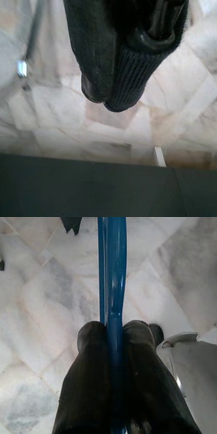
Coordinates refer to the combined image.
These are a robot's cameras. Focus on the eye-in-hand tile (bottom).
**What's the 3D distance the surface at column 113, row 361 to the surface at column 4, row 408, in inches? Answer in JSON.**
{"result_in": 30.8}

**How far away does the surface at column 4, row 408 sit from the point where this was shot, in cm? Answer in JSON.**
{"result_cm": 67.1}

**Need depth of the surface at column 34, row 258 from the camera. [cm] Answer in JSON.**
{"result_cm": 60.4}

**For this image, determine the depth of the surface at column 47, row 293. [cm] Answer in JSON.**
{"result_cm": 61.3}

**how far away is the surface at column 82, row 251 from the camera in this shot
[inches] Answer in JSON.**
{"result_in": 23.3}

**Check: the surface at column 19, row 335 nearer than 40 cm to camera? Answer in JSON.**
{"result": false}

